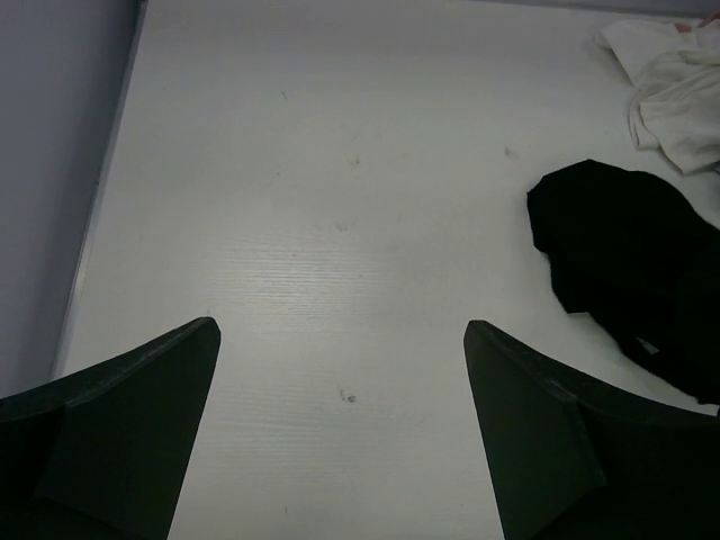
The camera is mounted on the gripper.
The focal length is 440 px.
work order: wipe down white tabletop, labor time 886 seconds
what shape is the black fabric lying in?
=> an irregular, crumpled heap
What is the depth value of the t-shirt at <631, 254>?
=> The depth is 50.6cm.
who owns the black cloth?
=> i can't tell who it belongs to from the photo.
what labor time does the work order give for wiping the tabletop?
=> 886 seconds
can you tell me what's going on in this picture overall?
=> it's a view down onto a mostly bare white surface with a few small dark marks, with two dark gripper fingers reaching in from the bottom corners. a crumpled black cloth lies on the right, and there's a bunched-up white cloth in the top right corner.
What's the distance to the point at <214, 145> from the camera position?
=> 52.4cm, roughly.
